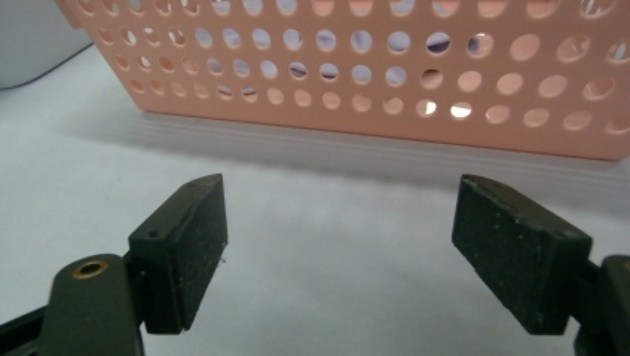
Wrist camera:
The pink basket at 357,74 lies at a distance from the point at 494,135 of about 68 mm.
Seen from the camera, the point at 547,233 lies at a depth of 65 mm.
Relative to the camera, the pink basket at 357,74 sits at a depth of 144 mm.
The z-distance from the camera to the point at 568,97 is 123 mm.
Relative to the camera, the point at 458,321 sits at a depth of 105 mm.
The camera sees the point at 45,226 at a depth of 155 mm.
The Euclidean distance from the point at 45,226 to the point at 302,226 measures 127 mm.
